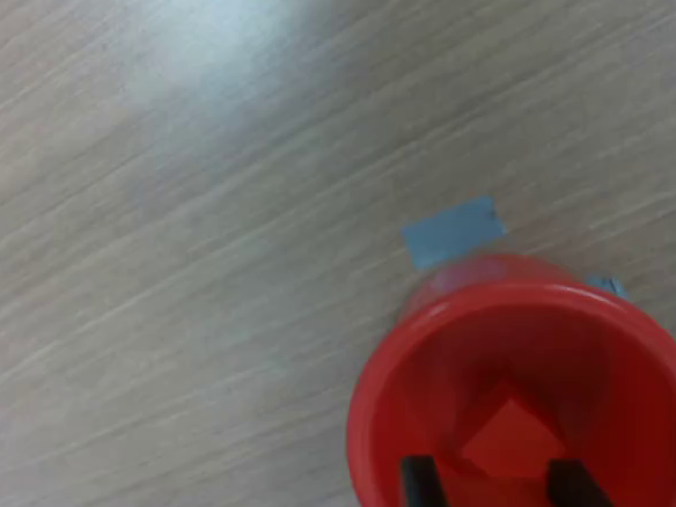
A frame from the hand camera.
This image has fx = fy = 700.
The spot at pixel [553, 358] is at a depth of 0.251 metres.
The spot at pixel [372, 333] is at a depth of 0.264 metres.
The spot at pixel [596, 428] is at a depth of 0.242 metres.
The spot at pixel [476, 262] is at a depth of 0.237 metres.
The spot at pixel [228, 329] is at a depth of 0.271 metres.
